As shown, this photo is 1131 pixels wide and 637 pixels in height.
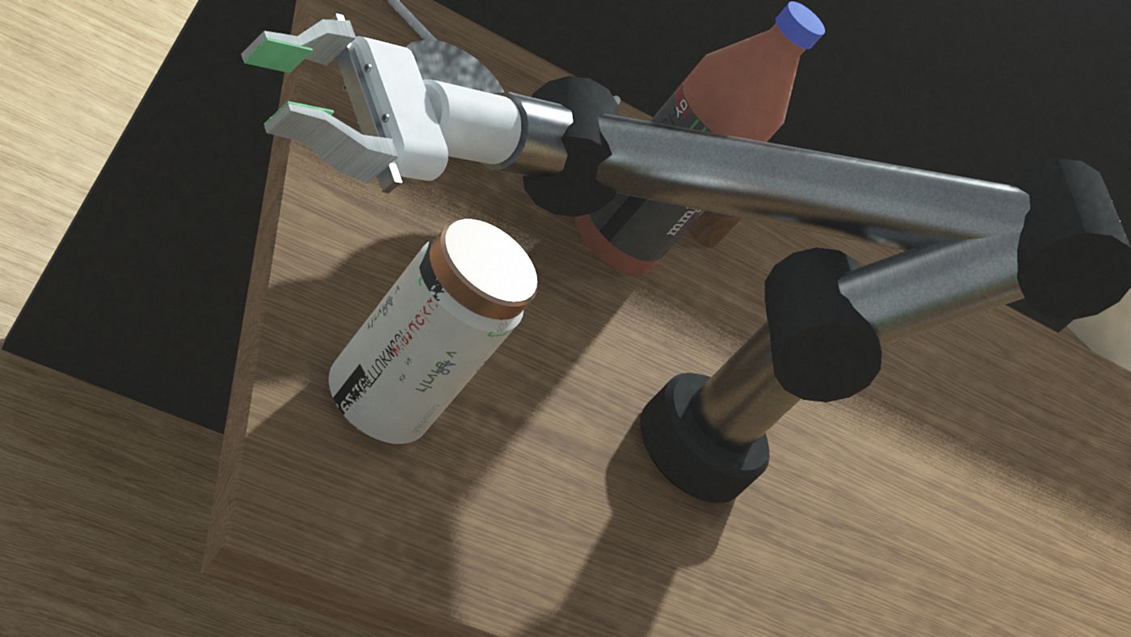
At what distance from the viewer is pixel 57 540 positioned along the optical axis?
1.719 m

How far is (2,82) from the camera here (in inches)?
84.20

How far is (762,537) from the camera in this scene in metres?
1.011

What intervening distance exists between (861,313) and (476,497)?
247 millimetres

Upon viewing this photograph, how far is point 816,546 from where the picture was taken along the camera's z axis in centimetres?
103.9

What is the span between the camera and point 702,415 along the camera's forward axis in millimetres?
985

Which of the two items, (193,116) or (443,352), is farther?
(193,116)

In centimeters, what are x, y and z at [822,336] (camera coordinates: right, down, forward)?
(14.8, 1.0, 91.0)

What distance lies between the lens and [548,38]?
1.577 meters

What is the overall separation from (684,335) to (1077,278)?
1.015ft

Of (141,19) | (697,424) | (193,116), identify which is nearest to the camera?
(697,424)

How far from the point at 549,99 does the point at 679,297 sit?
0.645 feet

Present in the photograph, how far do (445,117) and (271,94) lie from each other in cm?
74.2

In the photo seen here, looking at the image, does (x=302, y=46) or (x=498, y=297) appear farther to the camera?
(x=302, y=46)

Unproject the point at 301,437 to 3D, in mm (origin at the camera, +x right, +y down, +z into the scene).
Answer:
(-139, 63, 835)

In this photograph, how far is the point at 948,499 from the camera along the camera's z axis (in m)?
1.173

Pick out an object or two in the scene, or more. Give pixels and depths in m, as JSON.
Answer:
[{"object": "jar", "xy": [433, 331], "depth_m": 0.808}]

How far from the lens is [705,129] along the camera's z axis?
1043 millimetres
